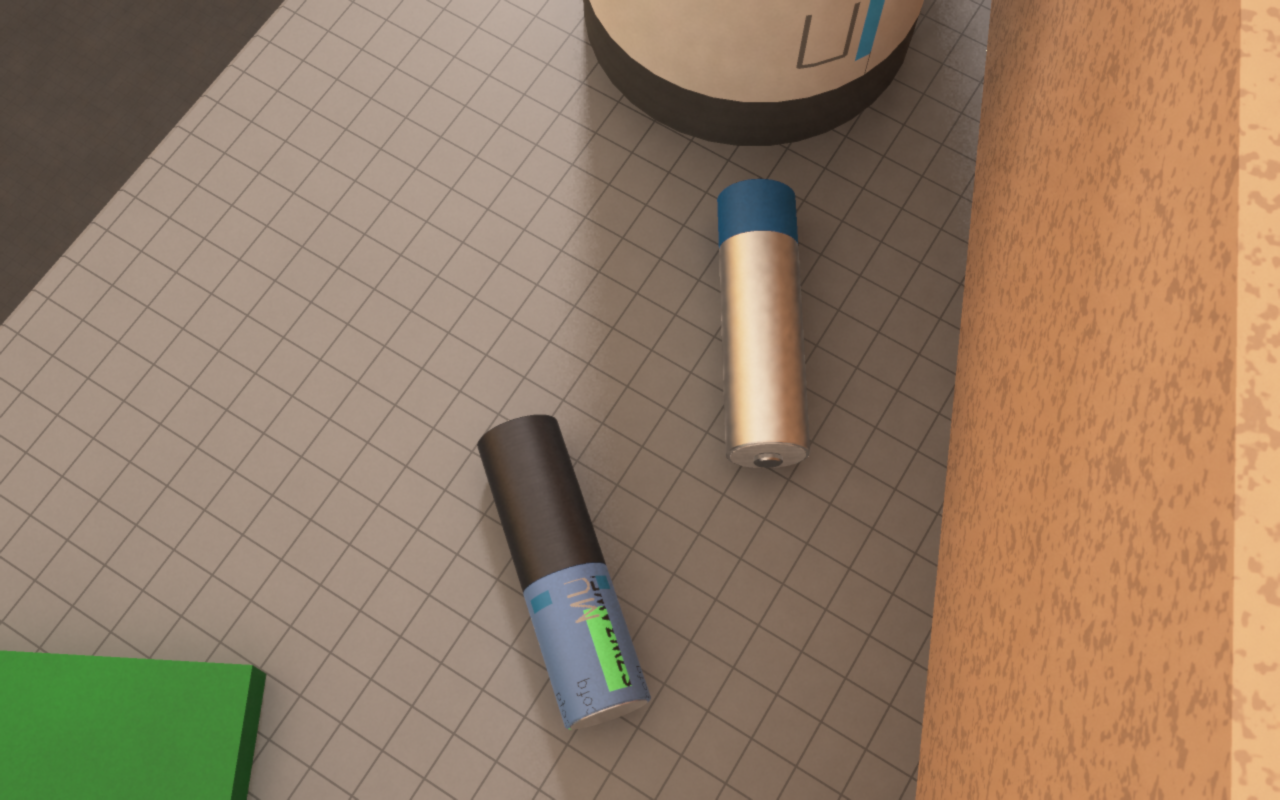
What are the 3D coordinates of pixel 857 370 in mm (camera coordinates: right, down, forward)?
(39, -5, 237)

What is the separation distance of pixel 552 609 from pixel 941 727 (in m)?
0.062

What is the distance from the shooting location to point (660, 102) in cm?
24.9

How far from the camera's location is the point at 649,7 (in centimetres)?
22.5

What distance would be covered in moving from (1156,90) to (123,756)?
0.173 m

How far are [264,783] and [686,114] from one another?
0.456ft

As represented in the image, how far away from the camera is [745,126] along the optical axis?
24.7 centimetres

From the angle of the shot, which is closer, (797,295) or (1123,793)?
(1123,793)

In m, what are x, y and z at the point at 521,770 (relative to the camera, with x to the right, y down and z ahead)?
(-0.019, 0.059, 0.212)

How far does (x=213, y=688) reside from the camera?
20.8cm

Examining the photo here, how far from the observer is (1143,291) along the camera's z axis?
0.135m

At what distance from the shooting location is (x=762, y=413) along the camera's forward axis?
21.9 centimetres

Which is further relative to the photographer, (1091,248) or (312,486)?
(312,486)

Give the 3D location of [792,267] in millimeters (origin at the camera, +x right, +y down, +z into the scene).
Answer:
(27, -23, 231)

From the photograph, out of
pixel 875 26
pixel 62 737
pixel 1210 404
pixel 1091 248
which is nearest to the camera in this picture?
pixel 1210 404

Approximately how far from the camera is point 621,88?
0.841 feet

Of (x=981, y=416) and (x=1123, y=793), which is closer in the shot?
(x=1123, y=793)

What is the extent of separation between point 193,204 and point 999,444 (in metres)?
0.154

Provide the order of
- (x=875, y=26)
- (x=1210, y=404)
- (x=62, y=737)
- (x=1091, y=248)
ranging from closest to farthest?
1. (x=1210, y=404)
2. (x=1091, y=248)
3. (x=62, y=737)
4. (x=875, y=26)

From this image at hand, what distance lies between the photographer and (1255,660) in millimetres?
99

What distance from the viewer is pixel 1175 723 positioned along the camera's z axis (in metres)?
0.108

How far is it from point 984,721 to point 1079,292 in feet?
0.188

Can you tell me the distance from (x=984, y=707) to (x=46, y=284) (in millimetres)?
180
